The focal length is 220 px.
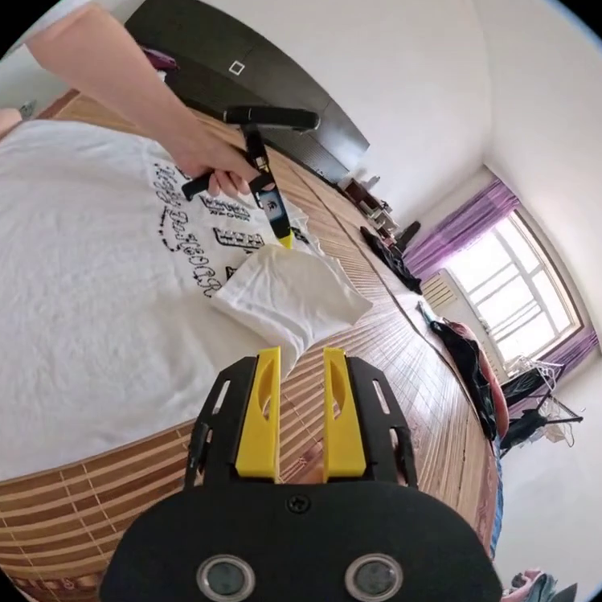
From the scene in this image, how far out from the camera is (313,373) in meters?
0.338

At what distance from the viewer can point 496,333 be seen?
3801 millimetres

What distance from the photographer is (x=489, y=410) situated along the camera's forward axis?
84.4 cm

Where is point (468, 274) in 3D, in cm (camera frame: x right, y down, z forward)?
(362.8, -65.2, 411.5)

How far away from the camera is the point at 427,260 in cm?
433.7

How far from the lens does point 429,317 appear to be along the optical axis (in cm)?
131.3

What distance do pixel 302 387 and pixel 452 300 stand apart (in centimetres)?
525.3

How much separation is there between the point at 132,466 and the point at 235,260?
349 millimetres

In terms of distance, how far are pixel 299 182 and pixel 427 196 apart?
3858 millimetres

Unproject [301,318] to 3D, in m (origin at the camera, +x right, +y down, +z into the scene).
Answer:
(0.002, 0.032, 0.413)

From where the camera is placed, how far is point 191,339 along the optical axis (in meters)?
0.249

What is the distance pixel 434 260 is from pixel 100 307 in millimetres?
5148

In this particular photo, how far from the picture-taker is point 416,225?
14.780 feet

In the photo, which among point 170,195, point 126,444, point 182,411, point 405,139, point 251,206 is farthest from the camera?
point 405,139

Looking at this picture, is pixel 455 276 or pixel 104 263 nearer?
pixel 104 263

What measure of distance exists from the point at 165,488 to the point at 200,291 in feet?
0.813

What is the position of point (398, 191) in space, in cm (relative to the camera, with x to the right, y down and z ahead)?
(159.2, -182.5, 330.8)

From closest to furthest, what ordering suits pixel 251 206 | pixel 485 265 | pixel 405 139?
pixel 251 206
pixel 405 139
pixel 485 265

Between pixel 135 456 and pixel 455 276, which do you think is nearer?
pixel 135 456

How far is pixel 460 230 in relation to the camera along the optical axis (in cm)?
384.6

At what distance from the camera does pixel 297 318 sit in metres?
0.403

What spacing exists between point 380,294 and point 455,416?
532mm
